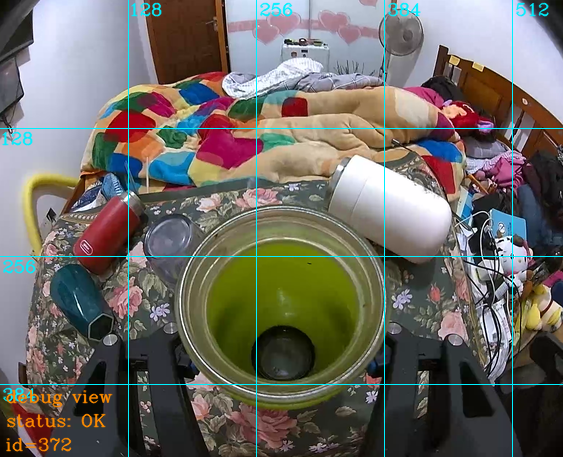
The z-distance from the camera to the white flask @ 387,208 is 8.1 in.
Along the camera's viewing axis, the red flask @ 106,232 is 9.1 in out.
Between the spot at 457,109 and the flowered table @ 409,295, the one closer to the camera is the flowered table @ 409,295.
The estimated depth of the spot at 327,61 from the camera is 52.7 in.
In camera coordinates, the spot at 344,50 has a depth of 58.0 in.
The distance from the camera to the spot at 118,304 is 8.7 in.
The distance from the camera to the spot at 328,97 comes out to 23.0 in.
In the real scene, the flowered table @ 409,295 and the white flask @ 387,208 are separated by 4.2 in, point to point.
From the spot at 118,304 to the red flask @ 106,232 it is 3.8 in.
